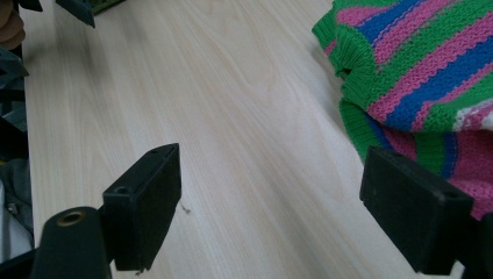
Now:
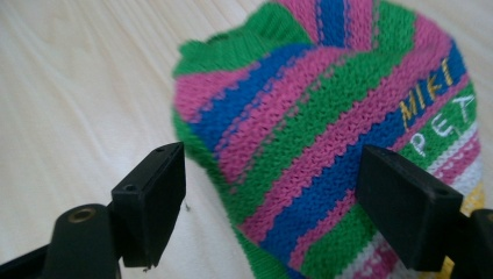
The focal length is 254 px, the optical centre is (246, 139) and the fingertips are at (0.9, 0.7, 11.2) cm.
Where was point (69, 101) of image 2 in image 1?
[221, 49]
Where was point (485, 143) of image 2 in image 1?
out of view
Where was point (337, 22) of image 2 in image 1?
out of view
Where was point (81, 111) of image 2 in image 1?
[230, 55]
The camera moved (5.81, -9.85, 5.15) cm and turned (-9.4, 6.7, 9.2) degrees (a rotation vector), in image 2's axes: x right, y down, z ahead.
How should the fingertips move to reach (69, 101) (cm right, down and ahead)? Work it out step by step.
Match in image 1: (221, 49)
Lens distortion: small
With the camera's turn undone = (221, 49) rotated by (9.4, -6.7, -9.2) degrees = (168, 4)
Parallax in x = 168 - 69 = 99 px
Pixels from centre = 168 - 246 = -78 px
Depth = (focal length · move right - pixels from centre · move ahead) / parallax = (254 · 5.81 - (-78) · 5.15) / 99 = (1475.74 - (-401.7)) / 99 = 1877.44 / 99 = 19.0 cm
Right of the camera ≈ -13.4 cm
Down from the camera ≈ -2.9 cm
From the fingertips = (right, down, depth) - fingertips = (-13.4, -2.9, 19.0) - (0.9, 0.7, 11.2) = (-14.3, -3.6, 7.8) cm
Between the fingers? no
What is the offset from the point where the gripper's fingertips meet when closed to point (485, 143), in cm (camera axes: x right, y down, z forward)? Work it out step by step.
Match in image 1: out of view, so can't triangulate
Estimated depth ≈ 13.5 cm
Right of the camera ≈ 12.9 cm
Down from the camera ≈ 0.2 cm
From the fingertips = (right, down, depth) - fingertips = (12.9, 0.2, 13.5) - (0.9, 0.7, 11.2) = (12.0, -0.5, 2.3) cm
Between the fingers? no
